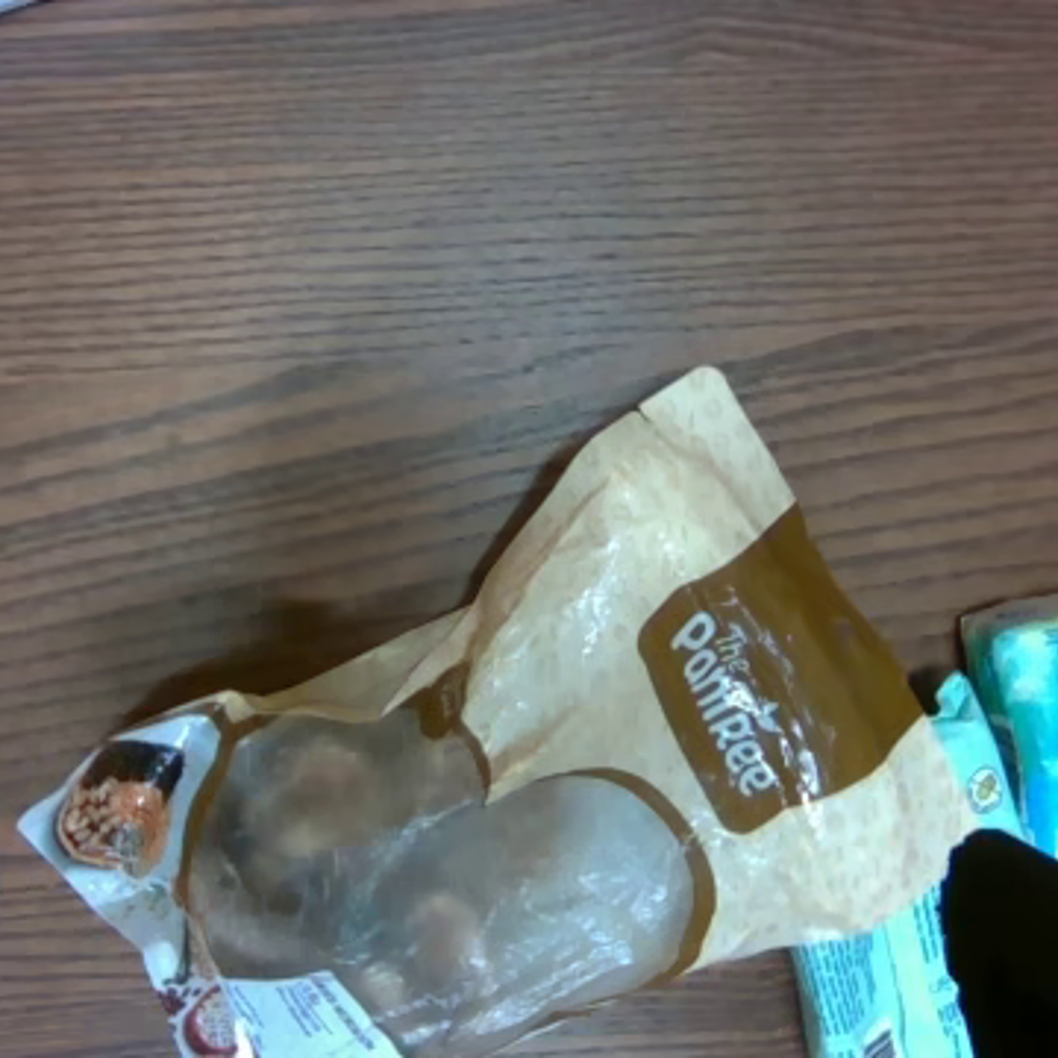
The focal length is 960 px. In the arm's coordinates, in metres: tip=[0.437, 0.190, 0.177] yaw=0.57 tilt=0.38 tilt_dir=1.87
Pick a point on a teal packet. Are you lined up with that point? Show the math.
Teal packet: pixel (880, 994)
Where the gripper would land: (425, 604)
Offset right in the image ≈ 0.128 m
Offset up in the image ≈ -0.109 m
Image right, in the arm's axes = (cos(yaw), sin(yaw)) = (cos(0.57), sin(0.57)) = (0.842, 0.540)
Image up, in the arm's axes = (-sin(yaw), cos(yaw)) = (-0.540, 0.842)
Move = offset right × image right + offset up × image up = 0.128 × (0.842, 0.540) + (-0.109) × (-0.540, 0.842) = (0.167, -0.023) m
Target = tip + move = (0.437, 0.190) + (0.167, -0.023) = (0.604, 0.167) m
Length of the move = √(0.167² + (-0.023)²) = 0.169 m
Lined up (within 0.02 m)? 0.169 ≥ 0.02, so no
